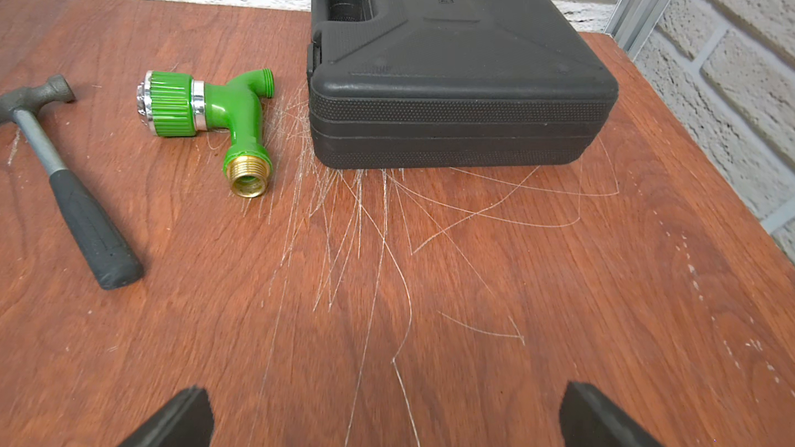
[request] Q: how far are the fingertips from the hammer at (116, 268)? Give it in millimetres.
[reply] 154
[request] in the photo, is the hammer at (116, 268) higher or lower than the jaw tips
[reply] higher
